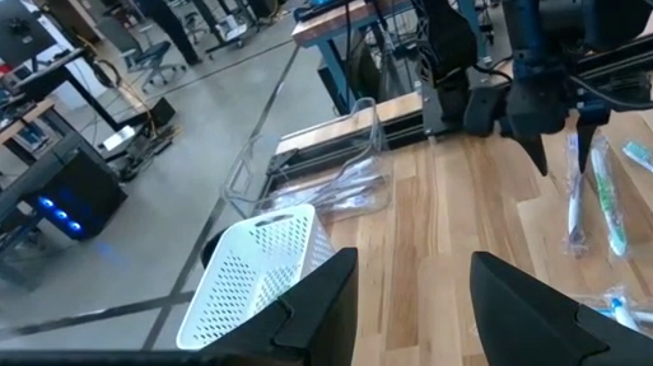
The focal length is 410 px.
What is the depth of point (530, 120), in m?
0.389
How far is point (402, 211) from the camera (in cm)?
59.5
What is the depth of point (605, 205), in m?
0.459
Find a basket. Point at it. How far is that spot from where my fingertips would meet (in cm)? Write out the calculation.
Where the fingertips would meet: at (417, 276), depth ≈ 11.0 cm
Basket: at (273, 247), depth ≈ 59.4 cm
Ahead = object depth − fingertip depth = 59.4 − 11.0 = 48.4 cm
Right of the fingertips ≈ -16.3 cm
Down from the fingertips ≈ 4.3 cm
Total distance = √(ahead² + right² + down²) = √(48.4² + (-16.3)² + 4.3²) = 51.3 cm
